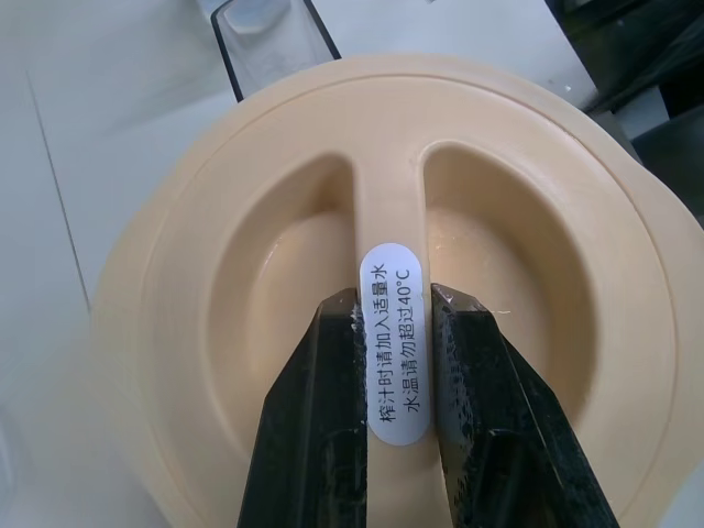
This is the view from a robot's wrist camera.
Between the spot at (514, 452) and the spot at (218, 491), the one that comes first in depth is the spot at (514, 452).
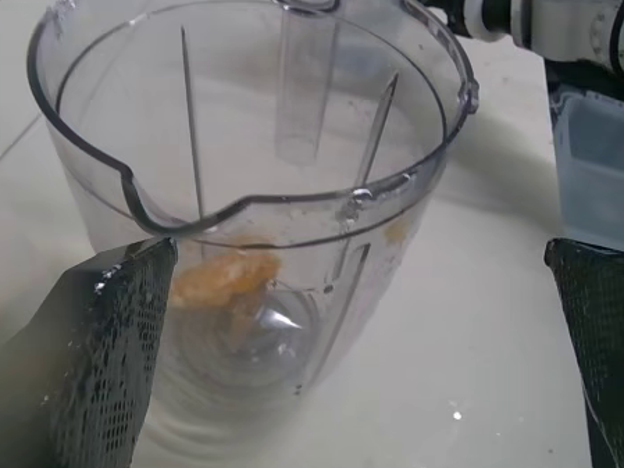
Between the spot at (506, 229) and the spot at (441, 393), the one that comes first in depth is the spot at (441, 393).
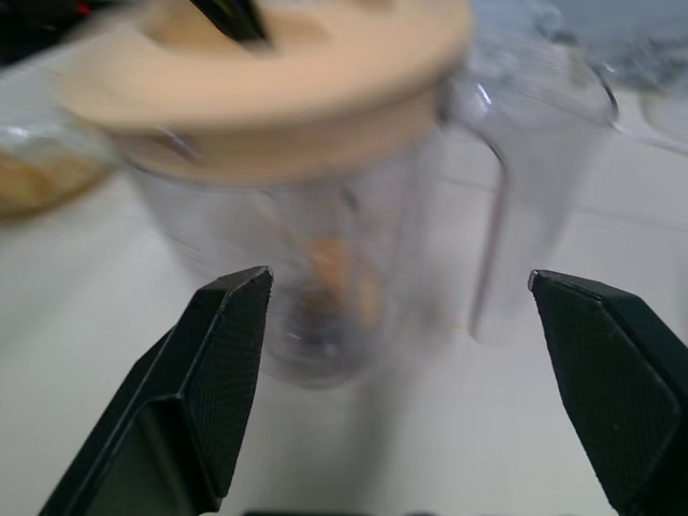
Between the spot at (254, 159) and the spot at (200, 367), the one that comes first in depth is the spot at (200, 367).
